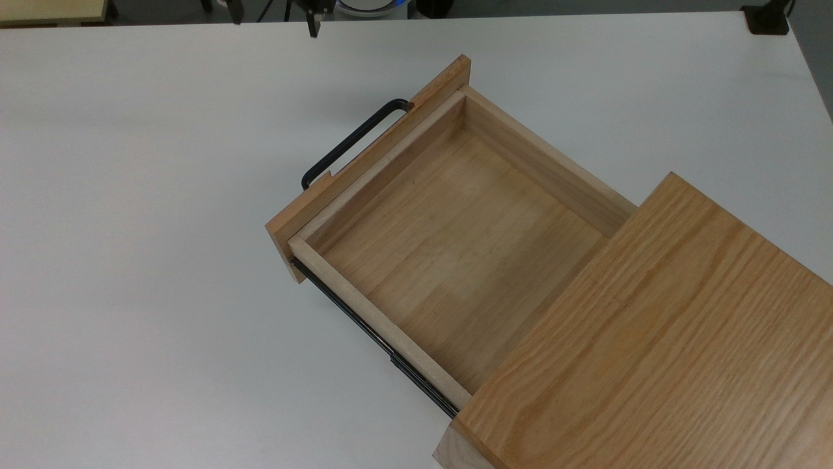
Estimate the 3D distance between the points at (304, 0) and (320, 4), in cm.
1.8
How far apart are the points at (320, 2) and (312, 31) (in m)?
0.052
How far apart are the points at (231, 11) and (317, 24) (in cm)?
10.1
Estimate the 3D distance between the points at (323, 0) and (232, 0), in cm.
11.3
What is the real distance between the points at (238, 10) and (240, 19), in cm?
1.3
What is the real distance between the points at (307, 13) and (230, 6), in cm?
9.5
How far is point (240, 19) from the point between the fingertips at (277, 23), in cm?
4.3
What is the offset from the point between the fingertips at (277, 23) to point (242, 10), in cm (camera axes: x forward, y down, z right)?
-0.3, -1.5, -4.1
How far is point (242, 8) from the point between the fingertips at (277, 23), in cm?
4.4
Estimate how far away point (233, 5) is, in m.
0.664
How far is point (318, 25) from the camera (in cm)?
66.8
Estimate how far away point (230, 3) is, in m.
0.658
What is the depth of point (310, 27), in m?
0.666
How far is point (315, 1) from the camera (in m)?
0.639
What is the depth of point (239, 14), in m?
0.682
